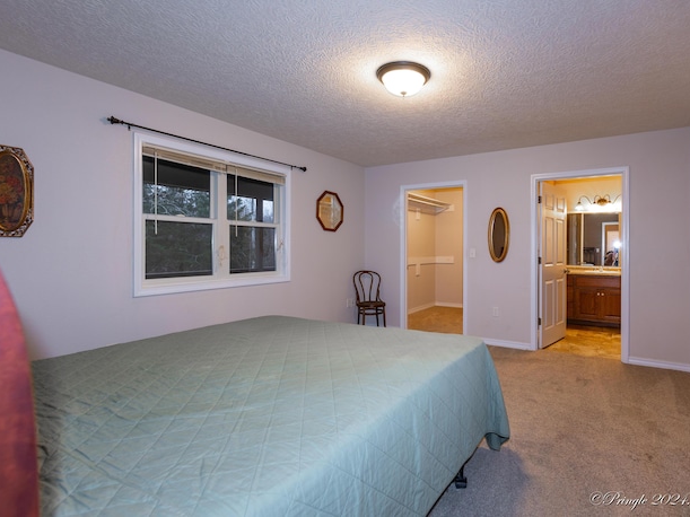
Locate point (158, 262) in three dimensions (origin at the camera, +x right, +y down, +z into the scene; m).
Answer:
(-1.55, 0.03, 3.39)

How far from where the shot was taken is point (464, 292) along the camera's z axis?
5148mm

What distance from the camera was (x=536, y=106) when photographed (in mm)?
3350

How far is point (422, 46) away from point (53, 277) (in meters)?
2.71

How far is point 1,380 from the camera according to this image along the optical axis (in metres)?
0.21

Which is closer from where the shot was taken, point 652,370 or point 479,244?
point 652,370

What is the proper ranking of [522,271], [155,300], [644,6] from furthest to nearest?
[522,271] > [155,300] > [644,6]

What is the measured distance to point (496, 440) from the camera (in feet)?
7.74

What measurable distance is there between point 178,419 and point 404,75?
2342 millimetres

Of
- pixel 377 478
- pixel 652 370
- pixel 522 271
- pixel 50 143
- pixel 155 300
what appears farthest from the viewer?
pixel 522 271

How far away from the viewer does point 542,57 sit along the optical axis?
2.52 meters

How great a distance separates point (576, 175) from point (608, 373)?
6.67 ft

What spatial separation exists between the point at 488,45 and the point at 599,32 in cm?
56

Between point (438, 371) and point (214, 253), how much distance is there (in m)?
2.70

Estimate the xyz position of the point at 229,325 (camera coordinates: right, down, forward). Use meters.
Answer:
(-0.76, 0.44, 2.70)

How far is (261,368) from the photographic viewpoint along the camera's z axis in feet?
5.65

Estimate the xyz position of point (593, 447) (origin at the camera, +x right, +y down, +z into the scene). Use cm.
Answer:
(145, 110, 241)

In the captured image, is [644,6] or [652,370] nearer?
[644,6]

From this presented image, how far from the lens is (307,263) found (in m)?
4.77

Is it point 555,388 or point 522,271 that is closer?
point 555,388

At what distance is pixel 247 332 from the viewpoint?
247cm

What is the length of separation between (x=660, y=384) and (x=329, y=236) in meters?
3.55

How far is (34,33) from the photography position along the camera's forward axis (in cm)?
224
